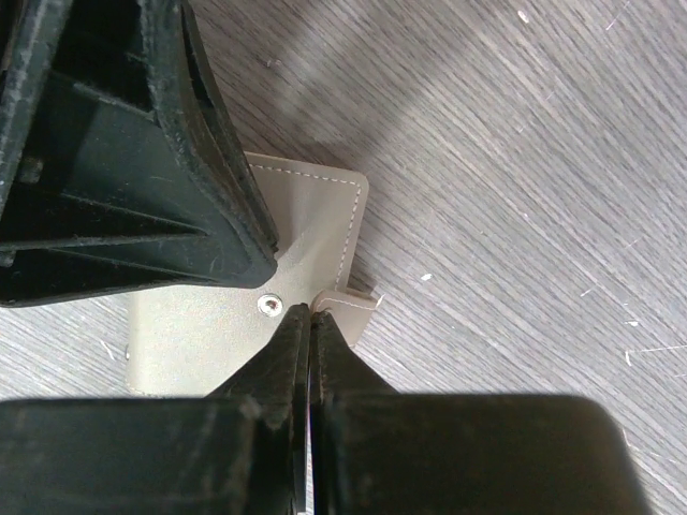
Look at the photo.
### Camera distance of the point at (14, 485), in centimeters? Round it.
3

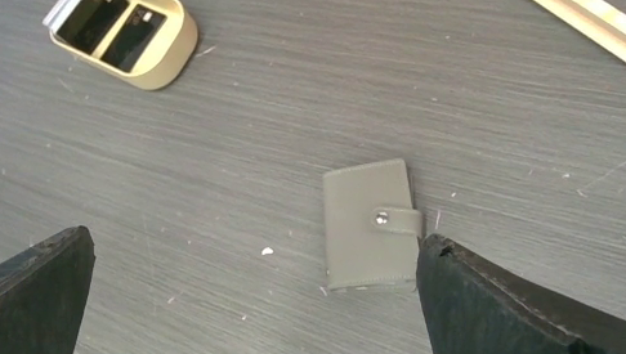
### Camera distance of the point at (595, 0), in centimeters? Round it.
45

